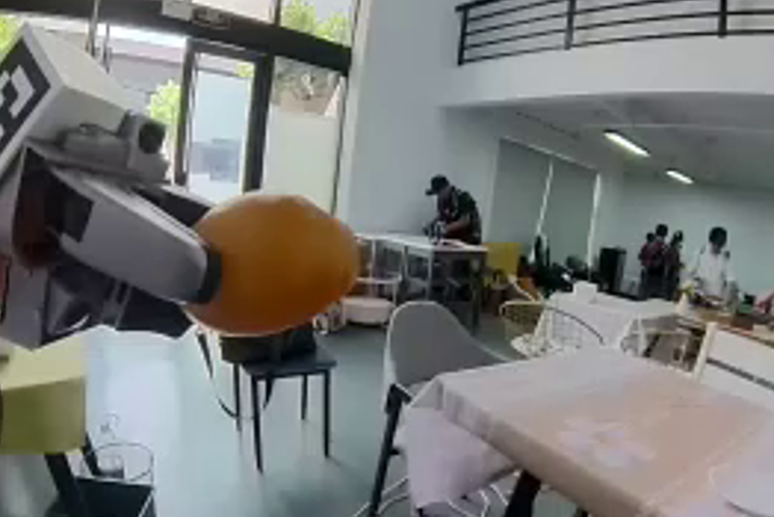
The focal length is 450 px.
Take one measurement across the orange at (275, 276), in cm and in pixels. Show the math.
Actual size ~ 6.3 cm
Edge pixels: (271, 335), (281, 197)
Size in the image = sqrt((281 - 271)**2 + (335 - 197)**2) = 138 px
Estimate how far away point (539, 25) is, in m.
4.47
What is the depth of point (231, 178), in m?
4.37
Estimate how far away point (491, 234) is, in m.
6.67
